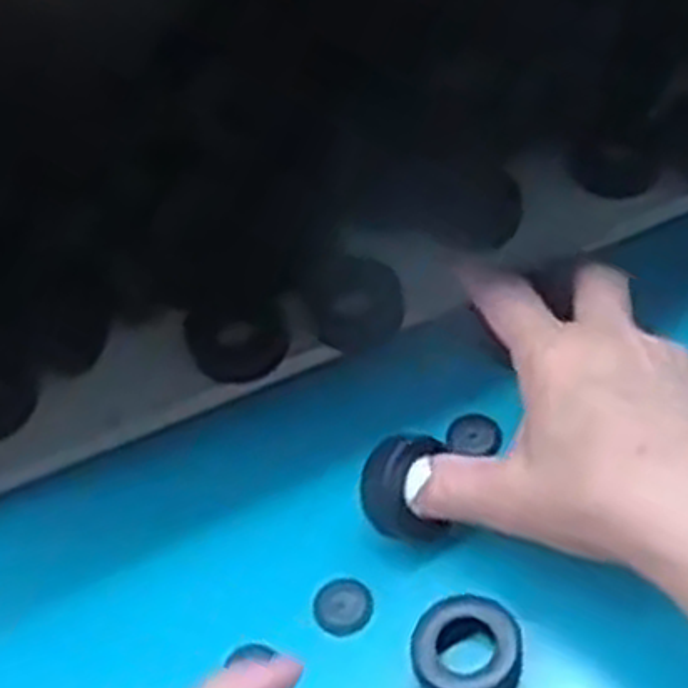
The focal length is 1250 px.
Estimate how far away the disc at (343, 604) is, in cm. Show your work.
Opposite edges: (312, 608), (374, 608)
Actual size ≈ 2.2 cm
Apparent size = 374 − 312 = 62 px
Distance from the camera = focal length × actual size ÷ apparent size = 1250 × 2.2 ÷ 62 = 44.4 cm
